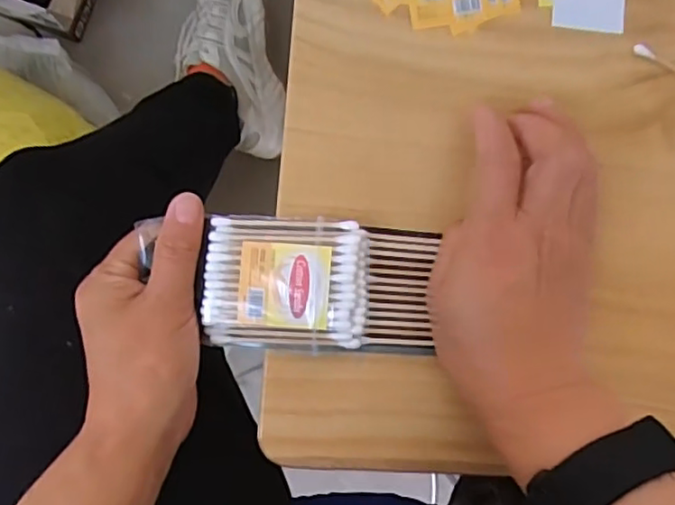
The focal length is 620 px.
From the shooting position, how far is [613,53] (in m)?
0.320

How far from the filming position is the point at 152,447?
27.0cm

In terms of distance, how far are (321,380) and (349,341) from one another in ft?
0.088

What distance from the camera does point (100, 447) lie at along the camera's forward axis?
261 millimetres

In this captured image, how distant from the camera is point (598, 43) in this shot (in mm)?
320

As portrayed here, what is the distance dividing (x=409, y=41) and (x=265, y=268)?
0.134 meters

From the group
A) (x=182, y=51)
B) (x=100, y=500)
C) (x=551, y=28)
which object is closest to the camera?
(x=100, y=500)

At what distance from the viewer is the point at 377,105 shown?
0.301 metres

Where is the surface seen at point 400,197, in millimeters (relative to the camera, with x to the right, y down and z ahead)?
(31, -27, 301)

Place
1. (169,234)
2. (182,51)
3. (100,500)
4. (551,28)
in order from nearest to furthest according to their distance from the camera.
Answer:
(100,500)
(169,234)
(551,28)
(182,51)

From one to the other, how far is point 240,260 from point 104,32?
654 millimetres

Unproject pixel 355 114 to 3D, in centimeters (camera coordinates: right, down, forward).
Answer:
(0.9, -6.7, 30.0)

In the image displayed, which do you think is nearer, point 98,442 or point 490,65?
point 98,442

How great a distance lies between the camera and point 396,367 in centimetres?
30.2

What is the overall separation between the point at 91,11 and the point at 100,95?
13.5cm

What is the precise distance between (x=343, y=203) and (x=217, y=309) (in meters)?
0.079

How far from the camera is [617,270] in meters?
0.320

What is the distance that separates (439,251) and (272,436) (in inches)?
4.75

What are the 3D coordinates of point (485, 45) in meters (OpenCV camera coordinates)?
(0.075, -0.105, 0.311)

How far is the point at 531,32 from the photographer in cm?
31.6

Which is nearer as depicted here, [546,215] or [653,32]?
[546,215]

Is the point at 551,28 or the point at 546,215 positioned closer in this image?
the point at 546,215

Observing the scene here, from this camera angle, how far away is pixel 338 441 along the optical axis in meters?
0.302
